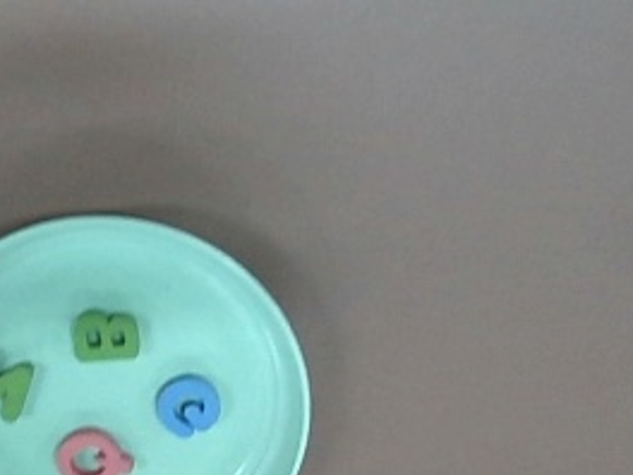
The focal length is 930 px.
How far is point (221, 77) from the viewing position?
43.1cm

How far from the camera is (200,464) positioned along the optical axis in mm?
475

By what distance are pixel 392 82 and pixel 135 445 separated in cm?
22.2

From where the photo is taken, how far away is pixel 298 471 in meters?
0.487

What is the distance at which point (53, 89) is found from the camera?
423 mm

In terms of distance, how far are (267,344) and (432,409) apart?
9.7 cm

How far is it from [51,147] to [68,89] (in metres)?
0.028

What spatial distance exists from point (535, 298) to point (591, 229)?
0.044 m

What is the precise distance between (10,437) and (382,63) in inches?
10.27

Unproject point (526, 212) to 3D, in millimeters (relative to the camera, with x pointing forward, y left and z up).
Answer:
(464, -102, 12)

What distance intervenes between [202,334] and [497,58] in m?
0.193

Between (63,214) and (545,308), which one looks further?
(545,308)

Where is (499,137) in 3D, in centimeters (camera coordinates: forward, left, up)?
(45.3, -8.7, 4.7)

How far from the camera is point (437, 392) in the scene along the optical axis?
1.588 feet

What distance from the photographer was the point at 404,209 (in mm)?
457

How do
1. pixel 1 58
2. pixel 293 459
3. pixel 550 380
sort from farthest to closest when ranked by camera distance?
pixel 550 380 > pixel 293 459 > pixel 1 58

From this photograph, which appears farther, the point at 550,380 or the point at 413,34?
the point at 550,380

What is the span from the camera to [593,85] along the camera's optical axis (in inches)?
17.76

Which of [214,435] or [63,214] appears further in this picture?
[214,435]

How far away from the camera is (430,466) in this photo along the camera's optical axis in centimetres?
49.5

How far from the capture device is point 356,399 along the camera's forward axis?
480 millimetres

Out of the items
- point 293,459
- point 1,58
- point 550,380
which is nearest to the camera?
point 1,58

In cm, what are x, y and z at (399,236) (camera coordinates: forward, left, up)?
(46.0, -4.0, 0.0)
